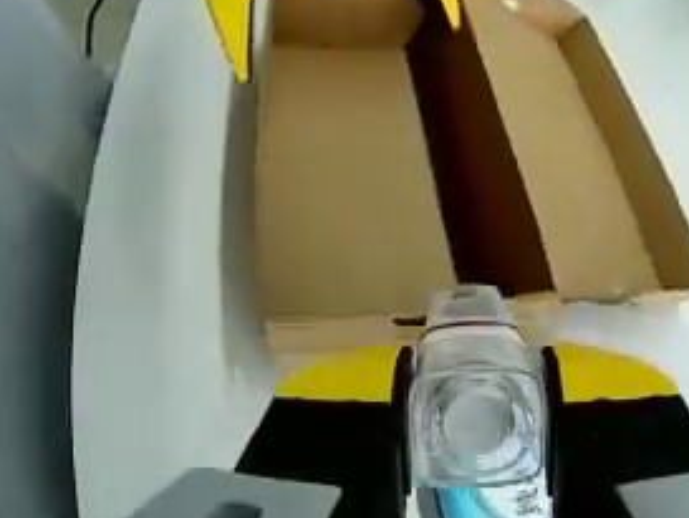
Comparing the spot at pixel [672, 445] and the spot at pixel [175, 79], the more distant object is the spot at pixel [175, 79].
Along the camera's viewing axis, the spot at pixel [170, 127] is 41 cm out.
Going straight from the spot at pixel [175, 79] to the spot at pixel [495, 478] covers 42 cm.
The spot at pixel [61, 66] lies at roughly 37 cm from the camera.
